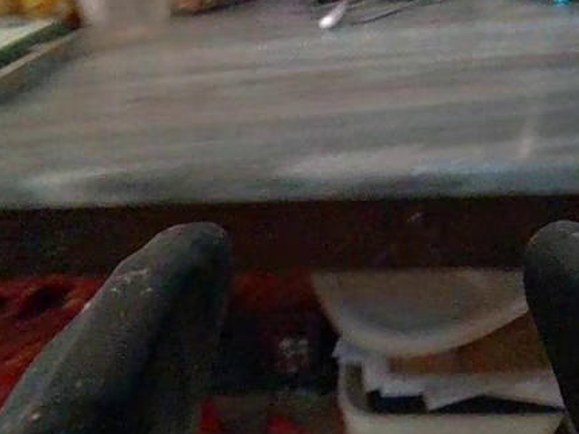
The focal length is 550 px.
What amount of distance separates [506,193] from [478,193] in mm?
15

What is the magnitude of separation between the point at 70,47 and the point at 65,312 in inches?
10.59

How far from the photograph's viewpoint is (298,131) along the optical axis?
33.6 cm

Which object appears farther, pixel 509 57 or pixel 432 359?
pixel 432 359

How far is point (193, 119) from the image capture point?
0.369 m

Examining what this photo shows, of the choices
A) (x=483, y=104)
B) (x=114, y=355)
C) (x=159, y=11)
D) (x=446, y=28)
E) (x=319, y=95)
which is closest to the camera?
(x=114, y=355)

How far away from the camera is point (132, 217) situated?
31.7 centimetres

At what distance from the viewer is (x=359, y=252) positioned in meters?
0.311

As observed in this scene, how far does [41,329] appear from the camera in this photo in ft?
1.926

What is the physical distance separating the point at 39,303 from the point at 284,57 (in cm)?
37.7

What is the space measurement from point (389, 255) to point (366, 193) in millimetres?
43

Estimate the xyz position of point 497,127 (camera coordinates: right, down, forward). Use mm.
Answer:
(123, -53, 314)

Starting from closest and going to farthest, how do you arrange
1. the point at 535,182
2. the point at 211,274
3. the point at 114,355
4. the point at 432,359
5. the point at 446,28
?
1. the point at 114,355
2. the point at 211,274
3. the point at 535,182
4. the point at 446,28
5. the point at 432,359

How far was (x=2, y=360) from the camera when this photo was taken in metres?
0.559

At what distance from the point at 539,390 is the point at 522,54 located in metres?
0.492

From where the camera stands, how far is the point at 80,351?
0.211ft

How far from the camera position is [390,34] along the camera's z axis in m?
0.516

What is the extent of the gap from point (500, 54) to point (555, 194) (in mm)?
201

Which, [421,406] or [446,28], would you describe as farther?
[421,406]

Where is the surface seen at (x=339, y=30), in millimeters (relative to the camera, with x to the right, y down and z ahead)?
(50, -184, 541)

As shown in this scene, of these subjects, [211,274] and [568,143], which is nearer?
[211,274]

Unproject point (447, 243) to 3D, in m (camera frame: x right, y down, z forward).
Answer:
(0.088, 0.015, 0.301)

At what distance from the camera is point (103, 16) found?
55.9cm
